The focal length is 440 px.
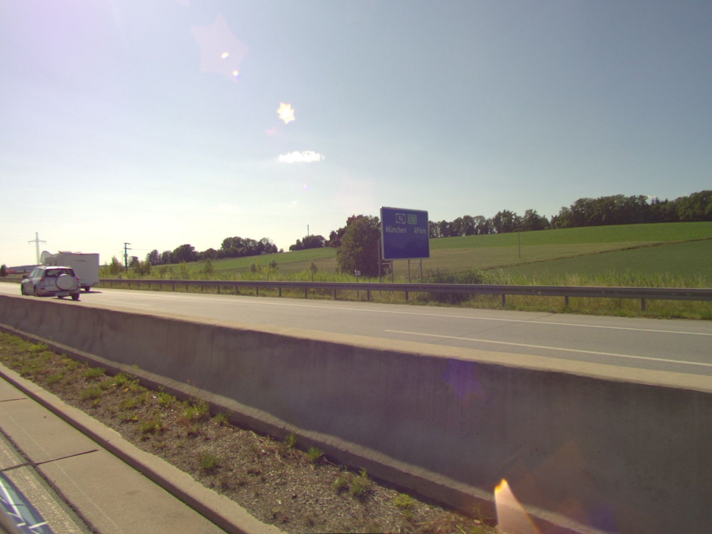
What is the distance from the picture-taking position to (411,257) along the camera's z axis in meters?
21.8

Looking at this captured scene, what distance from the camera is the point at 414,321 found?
11394mm

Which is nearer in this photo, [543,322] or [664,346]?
[664,346]

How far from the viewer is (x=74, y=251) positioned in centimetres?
3253

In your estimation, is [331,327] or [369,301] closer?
[331,327]

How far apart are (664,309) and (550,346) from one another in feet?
21.8

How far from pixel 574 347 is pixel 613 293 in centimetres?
647

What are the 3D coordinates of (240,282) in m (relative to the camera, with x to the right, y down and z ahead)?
(-7.44, 0.96, 28.68)

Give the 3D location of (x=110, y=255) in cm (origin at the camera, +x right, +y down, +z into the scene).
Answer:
(-1707, -76, 3073)

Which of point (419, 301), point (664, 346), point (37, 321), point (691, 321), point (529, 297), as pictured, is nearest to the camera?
point (664, 346)

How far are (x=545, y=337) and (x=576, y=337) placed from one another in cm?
54

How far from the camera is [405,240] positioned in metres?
21.5

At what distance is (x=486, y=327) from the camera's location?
10.0 meters

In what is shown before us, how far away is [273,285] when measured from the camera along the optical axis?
76.2ft

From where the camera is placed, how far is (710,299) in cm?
1131

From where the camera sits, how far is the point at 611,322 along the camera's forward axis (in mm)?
10668

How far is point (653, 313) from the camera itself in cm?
1188

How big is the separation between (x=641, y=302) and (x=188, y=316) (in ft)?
46.0

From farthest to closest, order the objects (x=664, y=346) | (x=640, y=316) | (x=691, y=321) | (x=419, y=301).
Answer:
1. (x=419, y=301)
2. (x=640, y=316)
3. (x=691, y=321)
4. (x=664, y=346)

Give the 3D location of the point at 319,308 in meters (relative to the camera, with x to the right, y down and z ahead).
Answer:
(-1.32, 1.47, 16.15)

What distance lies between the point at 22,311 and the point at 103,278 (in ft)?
30.7

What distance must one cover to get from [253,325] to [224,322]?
1.28 metres
